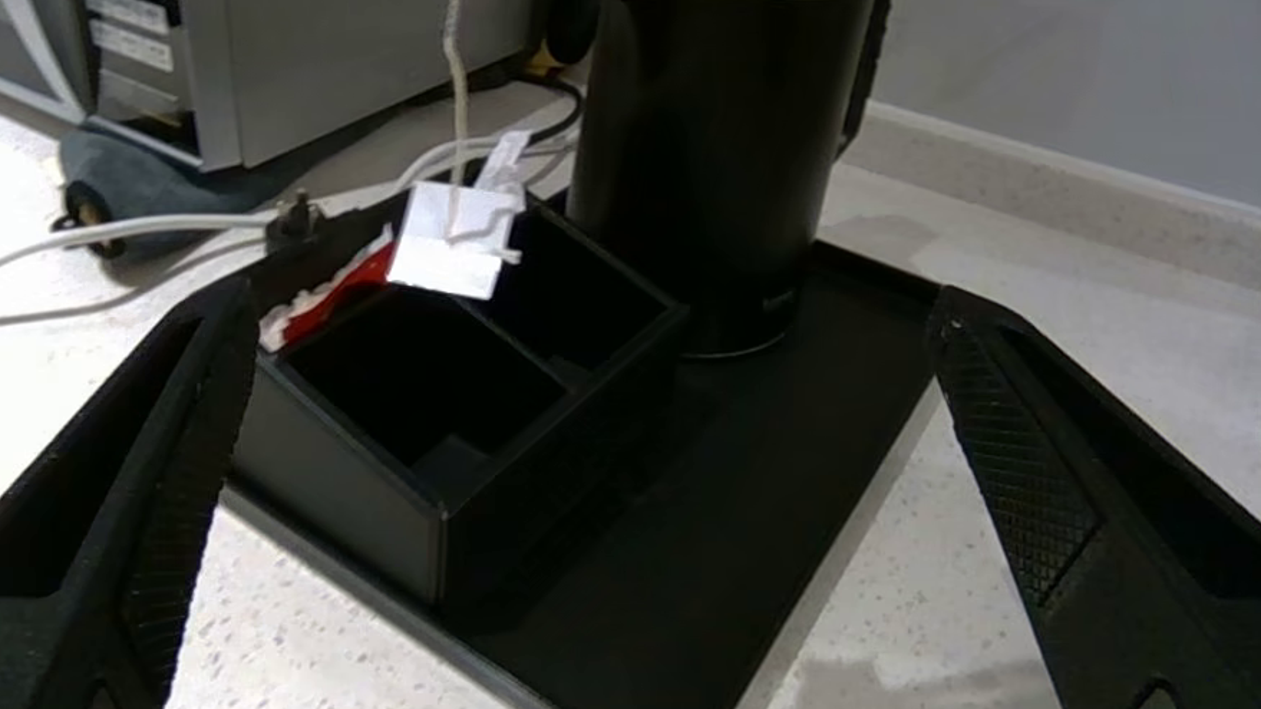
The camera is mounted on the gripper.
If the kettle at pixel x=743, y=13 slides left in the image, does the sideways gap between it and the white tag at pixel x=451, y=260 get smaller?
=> yes
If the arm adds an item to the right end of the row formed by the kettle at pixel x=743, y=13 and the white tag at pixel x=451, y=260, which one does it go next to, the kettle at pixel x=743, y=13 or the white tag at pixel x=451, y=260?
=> the kettle
